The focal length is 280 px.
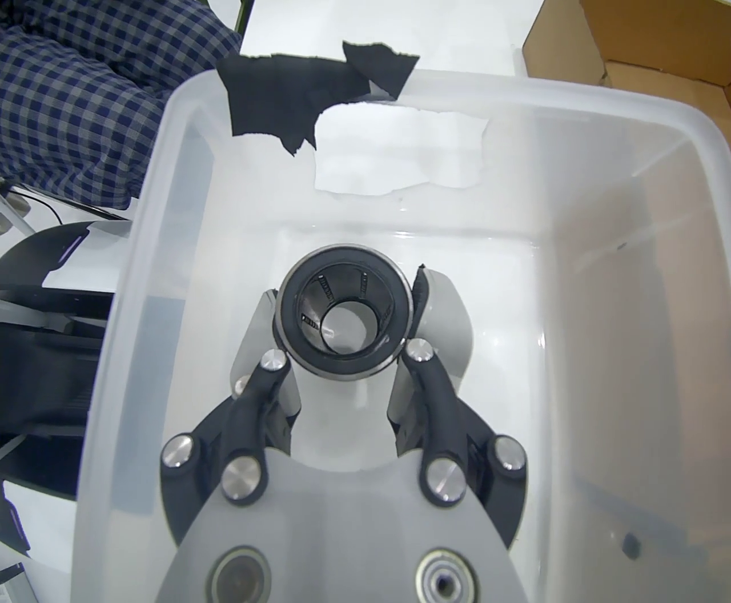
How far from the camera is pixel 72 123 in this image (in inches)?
11.71

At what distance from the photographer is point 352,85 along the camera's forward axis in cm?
8.6

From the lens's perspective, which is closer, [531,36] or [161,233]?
[161,233]

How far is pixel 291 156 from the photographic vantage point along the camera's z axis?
0.118 metres

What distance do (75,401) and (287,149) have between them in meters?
0.588

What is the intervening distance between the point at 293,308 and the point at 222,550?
0.070 meters

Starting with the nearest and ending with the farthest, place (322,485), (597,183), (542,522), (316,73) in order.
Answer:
1. (322,485)
2. (316,73)
3. (597,183)
4. (542,522)

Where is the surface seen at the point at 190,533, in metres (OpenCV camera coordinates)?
(-0.030, 0.046, 0.049)

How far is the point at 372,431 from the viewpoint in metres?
0.155

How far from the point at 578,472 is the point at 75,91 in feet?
1.871

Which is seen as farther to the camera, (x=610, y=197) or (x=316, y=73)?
(x=610, y=197)

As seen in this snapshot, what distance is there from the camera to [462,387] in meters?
0.157

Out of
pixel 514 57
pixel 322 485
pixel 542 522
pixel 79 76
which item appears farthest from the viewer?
pixel 79 76

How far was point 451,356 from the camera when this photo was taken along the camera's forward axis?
0.314ft

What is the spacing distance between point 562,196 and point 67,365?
2.197 feet

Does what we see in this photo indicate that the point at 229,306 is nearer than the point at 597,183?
No

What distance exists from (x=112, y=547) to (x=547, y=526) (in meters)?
0.194

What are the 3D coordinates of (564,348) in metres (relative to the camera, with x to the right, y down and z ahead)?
(0.118, 0.032, 0.145)

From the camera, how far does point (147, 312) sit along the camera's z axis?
8.0cm

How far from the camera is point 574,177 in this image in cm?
11.5

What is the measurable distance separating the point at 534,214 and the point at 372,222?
0.093 meters

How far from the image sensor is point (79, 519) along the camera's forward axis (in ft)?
0.205

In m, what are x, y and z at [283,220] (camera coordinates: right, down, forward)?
(-0.045, -0.045, 0.176)
